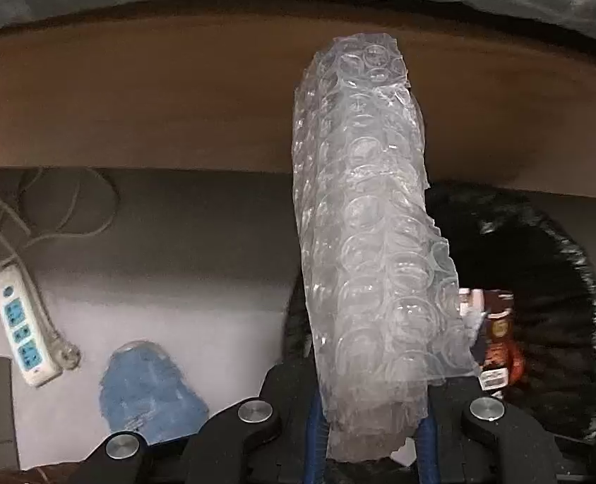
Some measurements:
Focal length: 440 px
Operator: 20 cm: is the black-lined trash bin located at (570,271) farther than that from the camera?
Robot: Yes
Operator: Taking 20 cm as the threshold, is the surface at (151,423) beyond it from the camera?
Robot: Yes
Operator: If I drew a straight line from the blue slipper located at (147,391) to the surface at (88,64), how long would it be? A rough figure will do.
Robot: 40 cm
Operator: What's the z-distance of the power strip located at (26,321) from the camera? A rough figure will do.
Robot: 52 cm
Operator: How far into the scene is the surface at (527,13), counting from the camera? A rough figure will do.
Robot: 15 cm
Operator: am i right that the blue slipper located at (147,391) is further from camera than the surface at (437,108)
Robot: Yes
